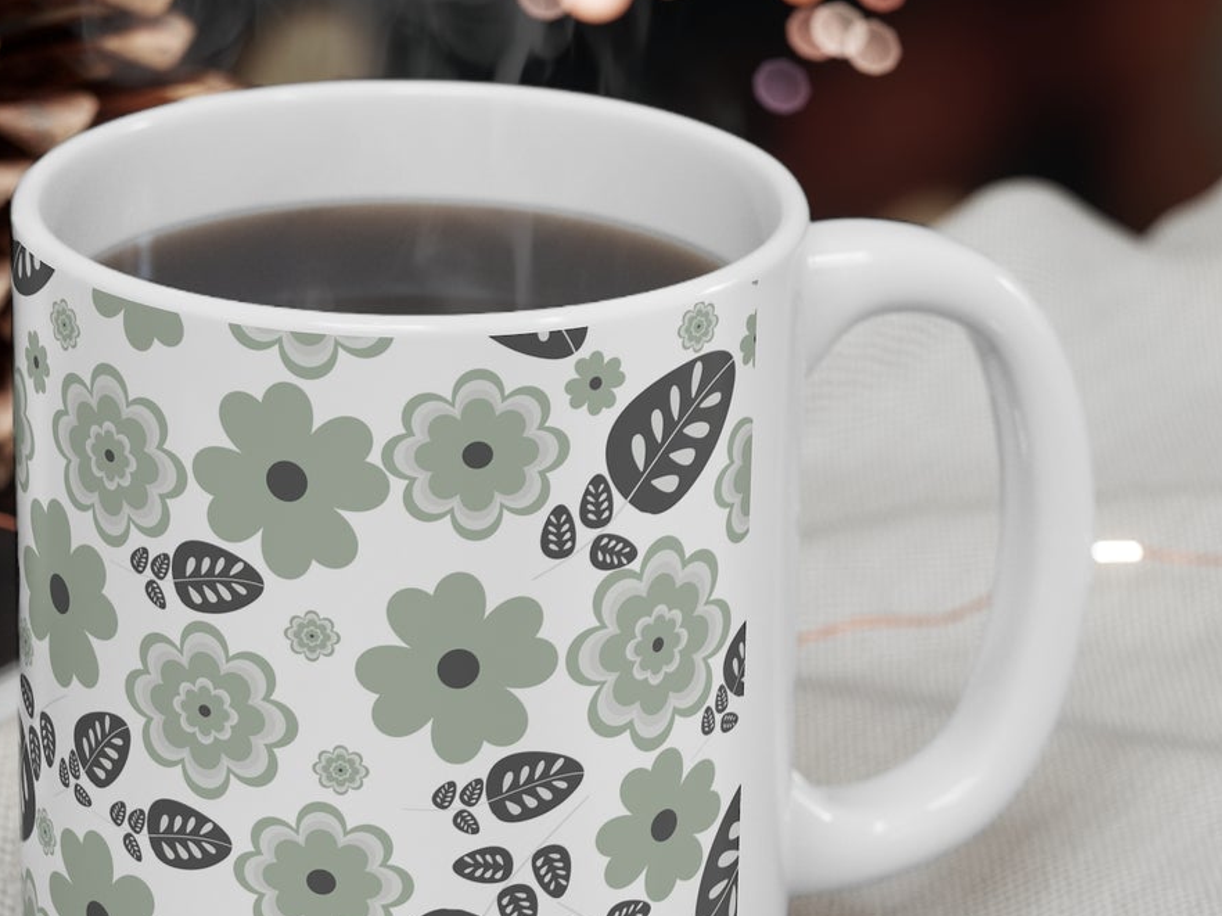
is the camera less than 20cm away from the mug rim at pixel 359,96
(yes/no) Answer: no
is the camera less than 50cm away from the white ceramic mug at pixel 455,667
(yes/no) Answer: yes
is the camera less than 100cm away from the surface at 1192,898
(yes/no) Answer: yes
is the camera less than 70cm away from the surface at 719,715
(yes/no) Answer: yes
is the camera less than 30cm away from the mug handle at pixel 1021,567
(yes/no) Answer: no
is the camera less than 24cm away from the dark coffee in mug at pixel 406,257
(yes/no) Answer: no
